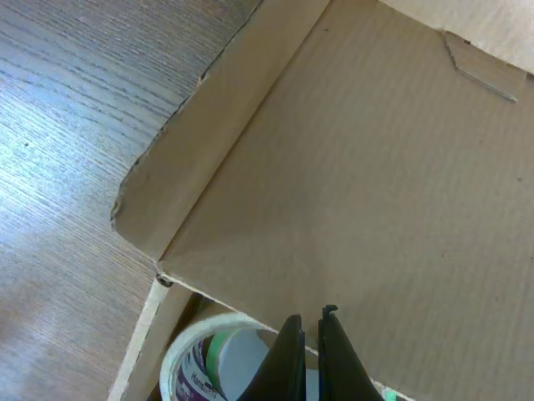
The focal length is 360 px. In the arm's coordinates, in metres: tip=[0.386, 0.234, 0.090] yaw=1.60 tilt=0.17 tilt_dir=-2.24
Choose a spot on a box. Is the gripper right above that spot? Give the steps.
Box: pixel (373, 177)
Going straight down, the gripper lands at: (317, 311)
Error right in the picture ≈ 0.015 m
Error up in the picture ≈ 0.033 m
Picture right, in the arm's axes = (cos(yaw), sin(yaw)) = (cos(1.60), sin(1.60)) = (-0.029, 1.000)
Picture up, in the arm's axes = (-sin(yaw), cos(yaw)) = (-1.000, -0.029)
Move = error right * picture right + error up * picture up = 0.015 * (-0.029, 1.000) + 0.033 * (-1.000, -0.029) = (-0.033, 0.014) m
Goal = tip + move = (0.386, 0.234) + (-0.033, 0.014) = (0.353, 0.248) m
Length of the move = sqrt((-0.033)^2 + 0.014^2) = 0.036 m
Lined up (within 0.02 m)? 0.036 >= 0.02, so no
